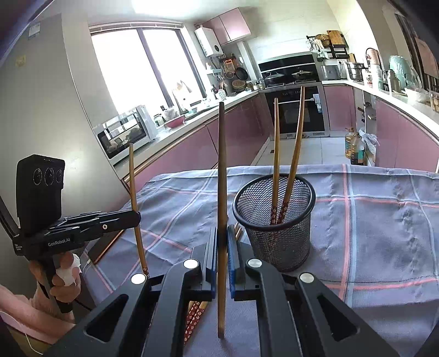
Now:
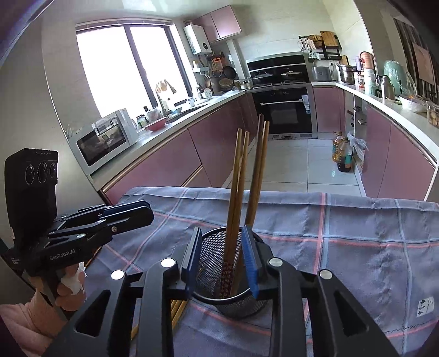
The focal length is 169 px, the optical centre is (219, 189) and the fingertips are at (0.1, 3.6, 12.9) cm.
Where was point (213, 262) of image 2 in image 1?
[261, 206]
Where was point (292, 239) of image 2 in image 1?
[322, 200]
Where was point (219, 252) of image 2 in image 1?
[266, 197]
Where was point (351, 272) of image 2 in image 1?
[379, 223]
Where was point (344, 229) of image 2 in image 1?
[366, 191]
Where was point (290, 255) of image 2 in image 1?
[323, 212]
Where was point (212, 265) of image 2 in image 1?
[259, 210]
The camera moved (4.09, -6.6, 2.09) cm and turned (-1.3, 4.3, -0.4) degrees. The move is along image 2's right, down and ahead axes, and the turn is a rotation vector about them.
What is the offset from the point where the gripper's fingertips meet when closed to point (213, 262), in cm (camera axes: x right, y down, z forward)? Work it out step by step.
Same point in image 1: (261, 206)
Lens distortion: too large to triangulate
Estimated depth ≈ 18.2 cm
Right of the camera ≈ -0.7 cm
Down from the camera ≈ 8.4 cm
From the fingertips = (right, down, depth) - fingertips = (-0.7, 8.4, 18.2) - (0.1, 3.6, 12.9) = (-0.8, 4.8, 5.3) cm
Between the fingers? no
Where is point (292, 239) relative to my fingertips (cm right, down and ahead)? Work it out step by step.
Same point in image 1: (322, 200)
Lens distortion: too large to triangulate
Estimated depth ≈ 24.2 cm
Right of the camera ≈ 11.5 cm
Down from the camera ≈ 7.9 cm
From the fingertips = (right, down, depth) - fingertips = (11.5, 7.9, 24.2) - (0.1, 3.6, 12.9) = (11.4, 4.3, 11.3) cm
Between the fingers? no
